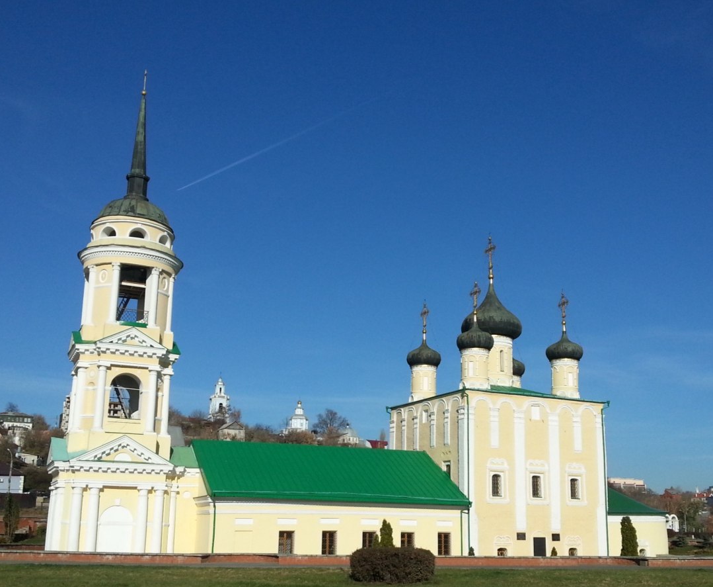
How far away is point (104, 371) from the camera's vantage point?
30228mm

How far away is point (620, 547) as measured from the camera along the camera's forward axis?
128 feet

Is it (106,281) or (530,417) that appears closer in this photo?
(106,281)

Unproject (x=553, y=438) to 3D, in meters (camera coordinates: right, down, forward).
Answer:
(9.27, 6.83, 38.74)

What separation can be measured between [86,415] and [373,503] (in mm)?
11864

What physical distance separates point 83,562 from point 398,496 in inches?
561

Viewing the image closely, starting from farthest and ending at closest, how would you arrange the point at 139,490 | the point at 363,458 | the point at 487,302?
the point at 487,302, the point at 363,458, the point at 139,490

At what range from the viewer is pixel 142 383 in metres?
31.1

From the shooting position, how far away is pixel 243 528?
3095 centimetres

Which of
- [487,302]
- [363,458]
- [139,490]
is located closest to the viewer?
[139,490]

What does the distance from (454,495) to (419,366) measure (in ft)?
28.7

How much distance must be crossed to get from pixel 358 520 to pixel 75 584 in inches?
656

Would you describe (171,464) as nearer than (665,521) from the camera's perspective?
Yes

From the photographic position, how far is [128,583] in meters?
18.4

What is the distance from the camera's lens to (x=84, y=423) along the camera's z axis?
3012 cm

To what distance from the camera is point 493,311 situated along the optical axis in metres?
42.8

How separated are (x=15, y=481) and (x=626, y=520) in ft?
199

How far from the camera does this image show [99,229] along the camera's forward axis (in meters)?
32.4

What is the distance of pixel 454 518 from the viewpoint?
35318mm

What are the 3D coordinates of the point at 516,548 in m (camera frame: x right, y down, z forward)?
(7.08, 11.28, 36.24)

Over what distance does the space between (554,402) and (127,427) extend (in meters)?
20.0

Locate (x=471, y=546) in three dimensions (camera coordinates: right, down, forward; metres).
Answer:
(4.96, 10.92, 35.23)
